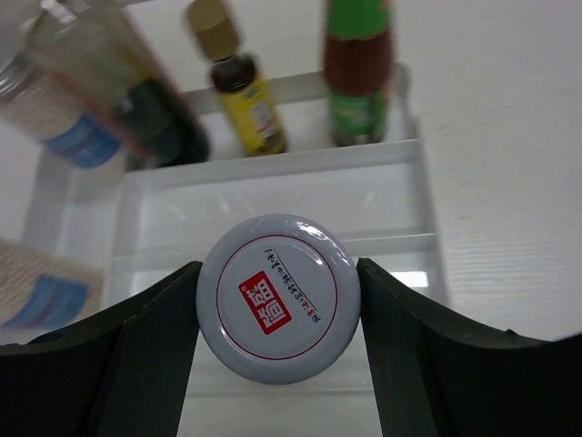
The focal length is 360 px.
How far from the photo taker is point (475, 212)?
11.58 inches

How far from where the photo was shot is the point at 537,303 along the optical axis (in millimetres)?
264

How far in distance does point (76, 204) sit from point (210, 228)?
6.06 inches

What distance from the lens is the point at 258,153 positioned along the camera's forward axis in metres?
0.324

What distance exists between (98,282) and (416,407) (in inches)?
12.01

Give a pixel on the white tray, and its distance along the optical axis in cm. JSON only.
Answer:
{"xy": [274, 165], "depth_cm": 32.9}

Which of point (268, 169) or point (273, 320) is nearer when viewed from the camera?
point (273, 320)

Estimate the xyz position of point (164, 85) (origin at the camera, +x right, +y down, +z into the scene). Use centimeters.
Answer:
(-10.3, -10.9, 28.4)

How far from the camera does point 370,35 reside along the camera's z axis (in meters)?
0.208

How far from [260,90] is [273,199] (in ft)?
0.328

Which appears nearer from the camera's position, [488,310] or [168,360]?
[168,360]

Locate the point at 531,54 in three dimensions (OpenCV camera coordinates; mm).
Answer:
(226, -158, 334)

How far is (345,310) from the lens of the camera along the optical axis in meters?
0.118

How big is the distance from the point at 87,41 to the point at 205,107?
154mm

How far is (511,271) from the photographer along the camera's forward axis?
27.4cm

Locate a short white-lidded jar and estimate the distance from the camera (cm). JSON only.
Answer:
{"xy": [276, 296], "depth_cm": 12.0}

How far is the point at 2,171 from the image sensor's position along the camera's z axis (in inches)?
15.84

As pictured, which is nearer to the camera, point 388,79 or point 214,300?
point 214,300

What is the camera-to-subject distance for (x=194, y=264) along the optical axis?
0.447ft
